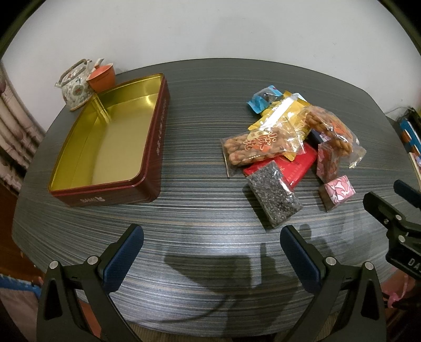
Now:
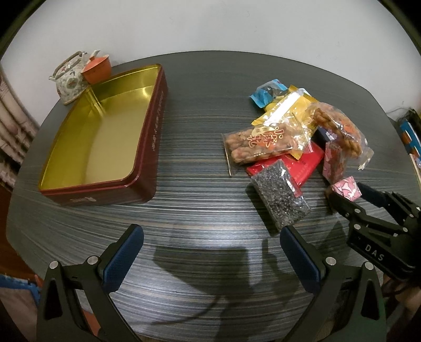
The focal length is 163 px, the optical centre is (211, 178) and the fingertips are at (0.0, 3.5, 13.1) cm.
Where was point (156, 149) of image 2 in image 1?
[160, 153]
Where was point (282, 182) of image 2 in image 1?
[274, 181]
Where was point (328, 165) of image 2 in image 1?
[321, 165]
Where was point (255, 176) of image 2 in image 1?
[250, 176]
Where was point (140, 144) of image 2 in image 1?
[146, 148]
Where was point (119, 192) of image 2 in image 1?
[126, 192]
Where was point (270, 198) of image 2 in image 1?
[264, 195]
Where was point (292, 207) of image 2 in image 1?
[284, 203]
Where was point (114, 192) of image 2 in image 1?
[122, 192]
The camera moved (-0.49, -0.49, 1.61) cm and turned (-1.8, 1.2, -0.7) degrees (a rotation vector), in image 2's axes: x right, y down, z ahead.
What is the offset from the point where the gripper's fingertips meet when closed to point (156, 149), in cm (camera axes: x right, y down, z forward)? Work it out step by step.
In image 1: (160, 153)
Lens distortion: small
With the camera's turn undone = (160, 153) rotated by (1.8, -1.2, 0.7) degrees = (156, 147)
Parallax in y = 147 - 149 = -2 px, too small to triangulate
Depth by eye ~ 19.0 cm
Right of the camera ~ -6.7 cm
Down from the camera ~ -3.6 cm
From the fingertips = (right, down, depth) - fingertips = (-6.7, -3.6, 19.0) - (0.0, 3.5, 13.1) = (-6.7, -7.1, 5.9) cm
Between the fingers? no
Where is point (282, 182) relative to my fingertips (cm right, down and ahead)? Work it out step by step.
In image 1: (274, 181)
Lens distortion: small
With the camera's turn undone = (274, 181) rotated by (1.8, -1.2, 0.7) degrees = (270, 177)
Parallax in x = 270 - 282 = -12 px
Pixels from centre = 270 - 211 = 59 px
Depth = (focal length * move right - pixels from centre * move ahead) / parallax = (163 * (-0.49) - 59 * 1.61) / (-12) = (-79.87 - 94.99) / (-12) = -174.86 / (-12) = 14.6 cm
Right of the camera ~ 6.8 cm
Down from the camera ~ 0.4 cm
From the fingertips = (right, down, depth) - fingertips = (6.8, 0.4, 14.6) - (0.0, 3.5, 13.1) = (6.8, -3.1, 1.5) cm
Between the fingers? no
